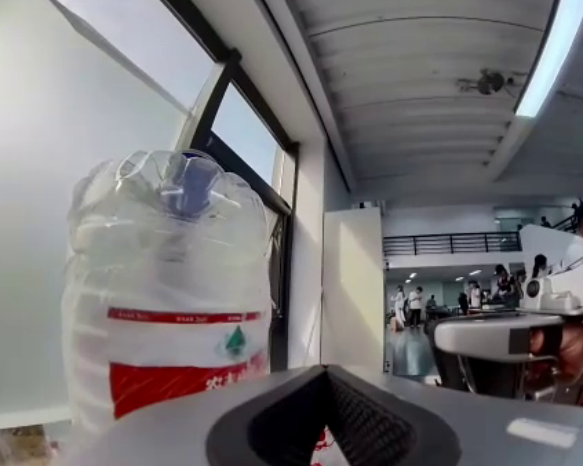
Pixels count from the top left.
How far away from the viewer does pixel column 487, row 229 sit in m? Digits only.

3.50

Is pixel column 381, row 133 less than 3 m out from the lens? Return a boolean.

True

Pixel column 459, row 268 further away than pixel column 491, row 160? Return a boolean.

True

